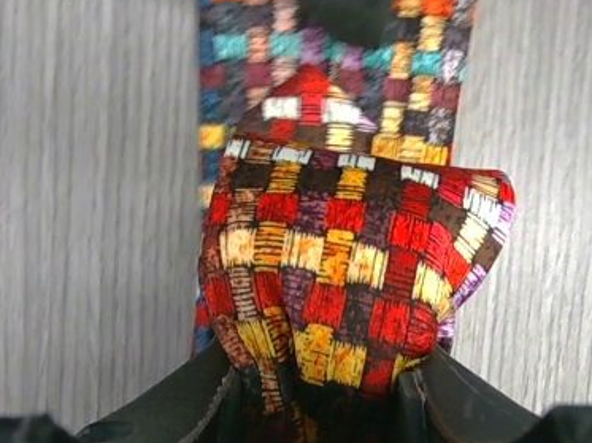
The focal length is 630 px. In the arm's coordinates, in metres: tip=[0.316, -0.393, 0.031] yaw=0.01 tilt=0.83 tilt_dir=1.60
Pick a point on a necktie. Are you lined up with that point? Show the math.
Necktie: at (348, 242)
Where the gripper would land if lowered vertically: (327, 313)
Offset right in the image ≈ 0.005 m
Offset up in the image ≈ 0.020 m
Image right, in the arm's axes = (cos(yaw), sin(yaw)) = (cos(0.01), sin(0.01)) = (1.000, 0.010)
Image up, in the arm's axes = (-sin(yaw), cos(yaw)) = (-0.010, 1.000)
Move = offset right × image right + offset up × image up = 0.005 × (1.000, 0.010) + 0.020 × (-0.010, 1.000) = (0.005, 0.020) m
Target = tip + move = (0.316, -0.393) + (0.005, 0.020) = (0.321, -0.373) m
Distance to move = √(0.005² + 0.020²) = 0.021 m
Lined up (within 0.02 m)? 0.021 ≥ 0.02, so no
